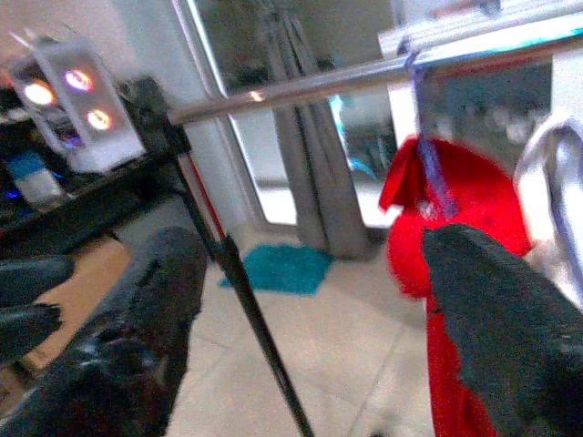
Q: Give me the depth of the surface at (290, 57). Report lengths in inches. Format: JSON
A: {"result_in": 45}
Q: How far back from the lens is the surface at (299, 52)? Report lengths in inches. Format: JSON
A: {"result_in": 45}
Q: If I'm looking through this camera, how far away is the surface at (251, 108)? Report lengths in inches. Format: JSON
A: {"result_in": 14}
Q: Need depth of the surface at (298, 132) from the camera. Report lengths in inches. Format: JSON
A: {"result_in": 49}
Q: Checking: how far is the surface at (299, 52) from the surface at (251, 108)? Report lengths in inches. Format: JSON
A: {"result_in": 34}
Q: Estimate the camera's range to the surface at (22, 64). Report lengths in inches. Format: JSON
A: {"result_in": 43}
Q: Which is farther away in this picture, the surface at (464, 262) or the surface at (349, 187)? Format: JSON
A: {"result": "surface at (349, 187)"}
